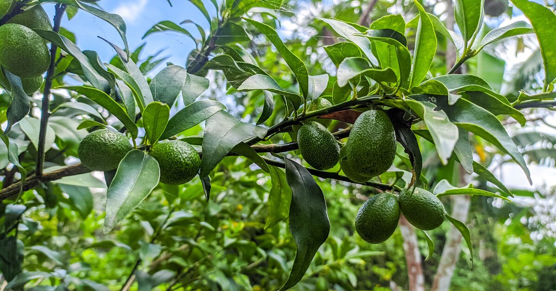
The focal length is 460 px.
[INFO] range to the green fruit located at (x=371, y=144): 8 inches
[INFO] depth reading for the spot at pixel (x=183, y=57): 14 inches
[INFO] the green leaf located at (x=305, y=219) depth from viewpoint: 10 inches
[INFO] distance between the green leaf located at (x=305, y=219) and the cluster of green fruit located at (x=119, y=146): 4 inches
